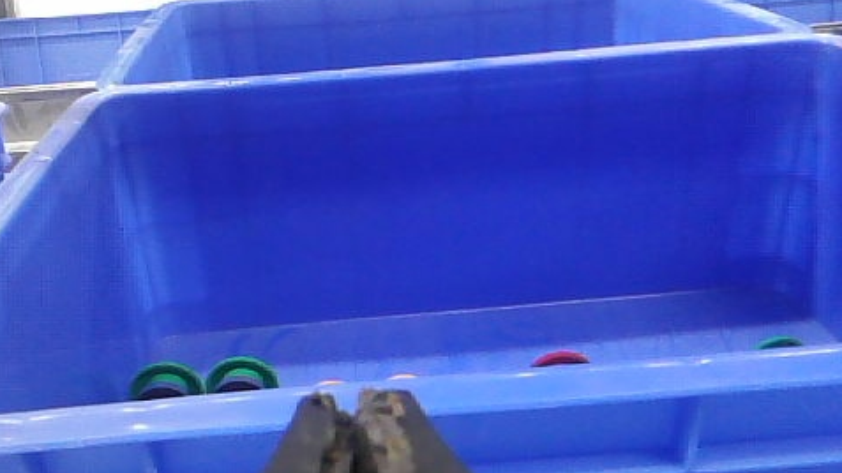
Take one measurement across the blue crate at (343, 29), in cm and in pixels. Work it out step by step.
Real size ≈ 42.3 cm
Edges: (125, 46), (729, 0)
Size in pixels = sqrt((729 - 125)^2 + (46 - 0)^2) = 606 px
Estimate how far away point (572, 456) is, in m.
0.220
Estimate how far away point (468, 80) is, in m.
0.489
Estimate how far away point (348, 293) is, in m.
0.544
